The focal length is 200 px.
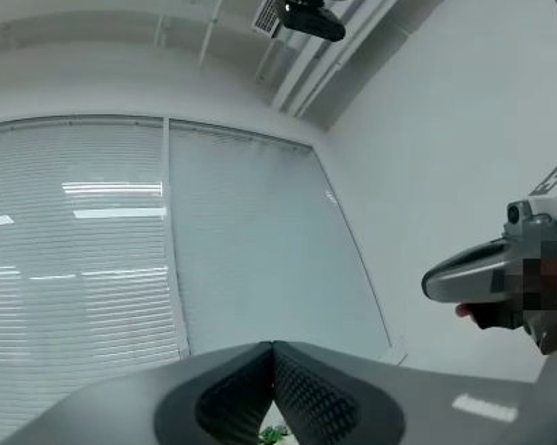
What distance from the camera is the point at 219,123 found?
117.5 centimetres

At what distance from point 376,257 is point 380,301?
0.960ft

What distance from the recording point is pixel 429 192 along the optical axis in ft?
3.428

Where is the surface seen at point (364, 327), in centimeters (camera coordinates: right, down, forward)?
(48.1, 57.6, 100.2)

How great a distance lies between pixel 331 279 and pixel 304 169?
0.778 m

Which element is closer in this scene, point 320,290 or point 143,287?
point 143,287

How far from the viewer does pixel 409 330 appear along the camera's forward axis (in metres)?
1.021

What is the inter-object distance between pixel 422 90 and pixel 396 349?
1642 millimetres

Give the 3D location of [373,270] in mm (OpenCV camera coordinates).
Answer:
(628, 304, 1252)

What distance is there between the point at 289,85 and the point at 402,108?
866mm

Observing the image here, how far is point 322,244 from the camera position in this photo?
114.5cm

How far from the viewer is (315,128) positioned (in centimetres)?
181.0

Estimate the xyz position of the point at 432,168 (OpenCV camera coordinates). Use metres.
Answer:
(0.894, -0.338, 1.037)

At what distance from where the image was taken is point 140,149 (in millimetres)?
862

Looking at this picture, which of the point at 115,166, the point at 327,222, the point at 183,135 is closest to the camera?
the point at 115,166

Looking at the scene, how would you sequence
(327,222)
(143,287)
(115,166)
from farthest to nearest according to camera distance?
(327,222), (115,166), (143,287)

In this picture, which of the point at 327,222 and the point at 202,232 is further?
the point at 327,222

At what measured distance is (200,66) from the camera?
135.2 centimetres

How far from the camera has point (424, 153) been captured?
3.545ft

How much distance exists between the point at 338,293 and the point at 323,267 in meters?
0.163

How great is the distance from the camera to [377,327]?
3.468 ft

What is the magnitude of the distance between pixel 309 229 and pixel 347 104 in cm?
122.8

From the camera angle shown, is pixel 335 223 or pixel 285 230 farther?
pixel 335 223
